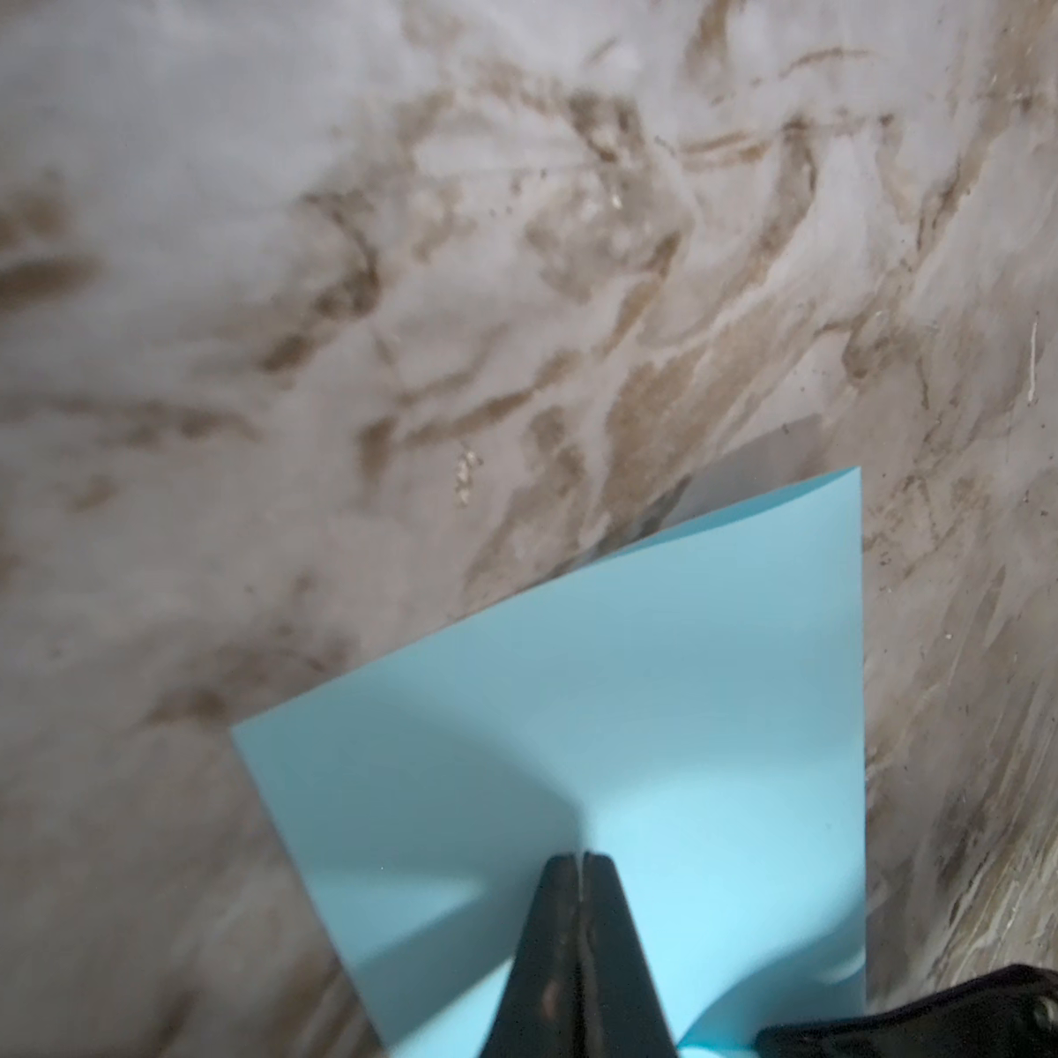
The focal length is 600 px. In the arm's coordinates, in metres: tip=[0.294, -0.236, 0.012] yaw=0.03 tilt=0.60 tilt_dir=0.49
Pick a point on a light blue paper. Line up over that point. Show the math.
Light blue paper: pixel (634, 718)
Going straight down, the gripper lands at: (565, 885)
Error right in the picture ≈ 0.013 m
Error up in the picture ≈ 0.025 m
Picture right, in the arm's axes = (cos(yaw), sin(yaw)) = (cos(0.03), sin(0.03)) = (1.000, 0.030)
Picture up, in the arm's axes = (-sin(yaw), cos(yaw)) = (-0.030, 1.000)
Move = error right · picture right + error up · picture up = 0.013 · (1.000, 0.030) + 0.025 · (-0.030, 1.000) = (0.012, 0.025) m
New position = tip + move = (0.294, -0.236) + (0.012, 0.025) = (0.306, -0.211) m
Distance to move = √(0.012² + 0.025²) = 0.028 m
Already lined up (within 0.02 m)? 0.028 ≥ 0.02, so no
